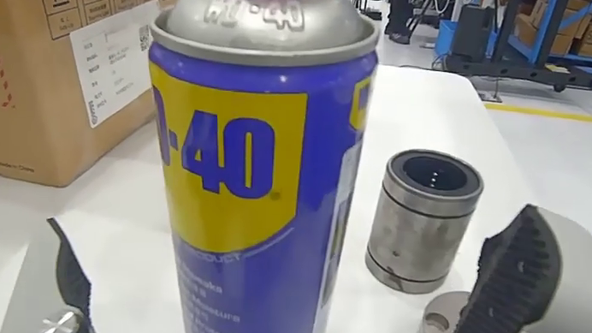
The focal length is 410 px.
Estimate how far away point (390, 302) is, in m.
0.236
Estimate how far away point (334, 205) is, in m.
0.118
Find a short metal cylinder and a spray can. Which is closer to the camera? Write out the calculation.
Short metal cylinder: at (430, 193), depth ≈ 20.7 cm
Spray can: at (263, 64), depth ≈ 8.7 cm
Compare the depths: 8.7 < 20.7
Closer to the camera: spray can
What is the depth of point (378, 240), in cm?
24.5
